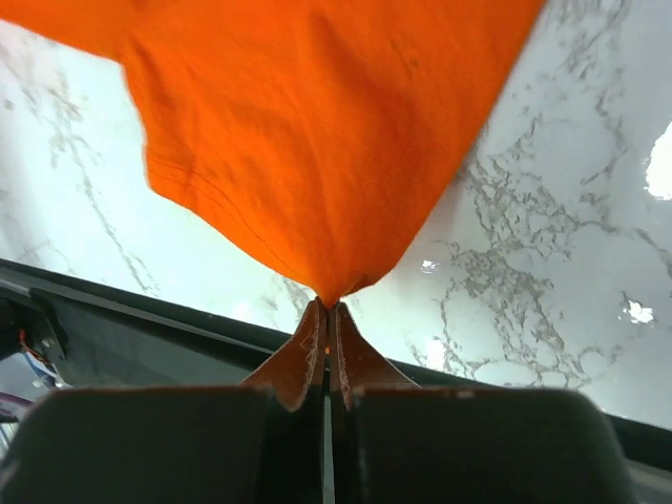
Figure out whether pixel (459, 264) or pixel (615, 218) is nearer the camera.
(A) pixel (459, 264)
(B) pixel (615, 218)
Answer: (B)
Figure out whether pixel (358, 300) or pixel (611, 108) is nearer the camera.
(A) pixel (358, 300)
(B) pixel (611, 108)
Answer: (B)
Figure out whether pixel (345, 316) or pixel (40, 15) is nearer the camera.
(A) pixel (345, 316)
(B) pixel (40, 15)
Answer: (A)
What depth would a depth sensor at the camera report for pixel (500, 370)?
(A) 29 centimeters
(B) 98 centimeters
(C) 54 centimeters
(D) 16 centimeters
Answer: (D)
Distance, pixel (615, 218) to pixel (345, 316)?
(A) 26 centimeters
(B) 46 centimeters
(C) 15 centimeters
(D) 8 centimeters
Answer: (D)
